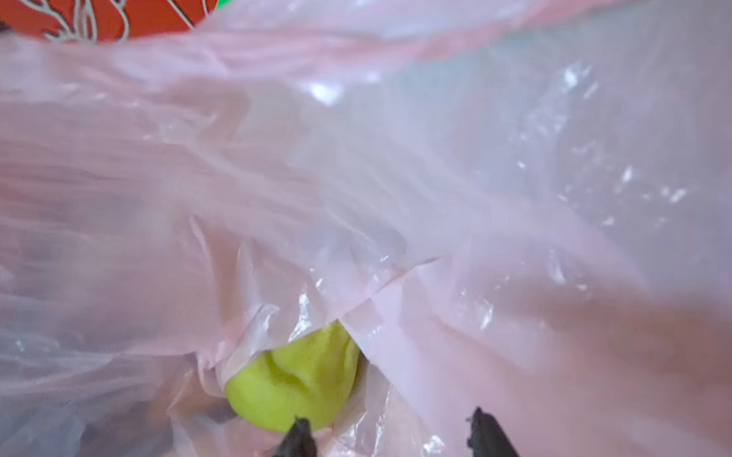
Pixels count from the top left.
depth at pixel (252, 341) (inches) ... 8.6
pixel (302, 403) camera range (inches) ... 8.7
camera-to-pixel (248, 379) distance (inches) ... 8.7
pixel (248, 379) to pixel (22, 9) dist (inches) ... 20.6
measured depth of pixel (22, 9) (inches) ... 19.5
